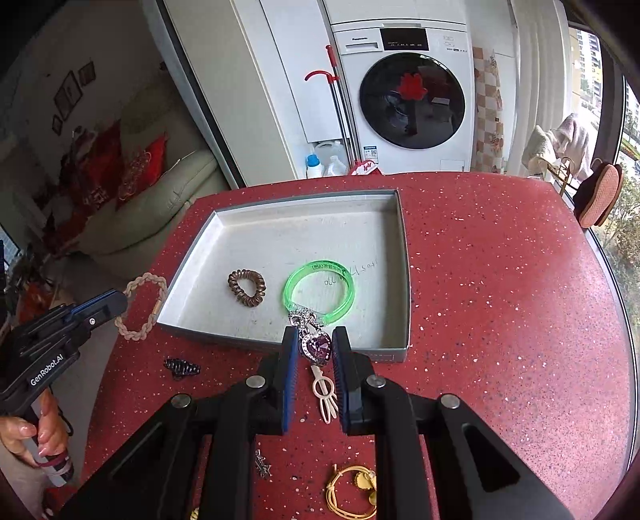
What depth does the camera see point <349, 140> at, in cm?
98.6 cm or so.

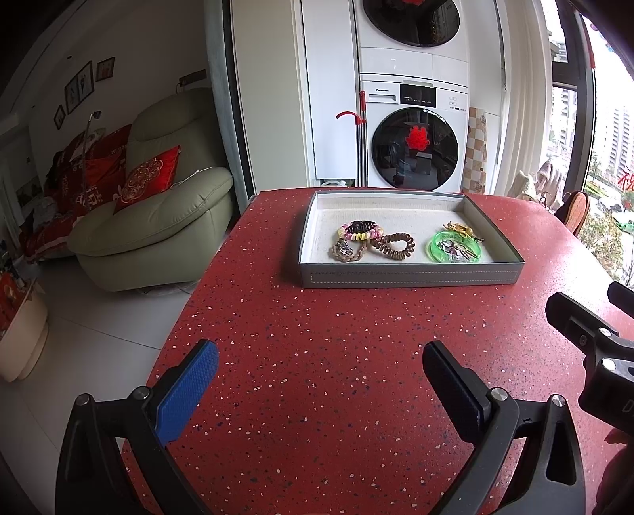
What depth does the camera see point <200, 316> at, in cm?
26.2 cm or so.

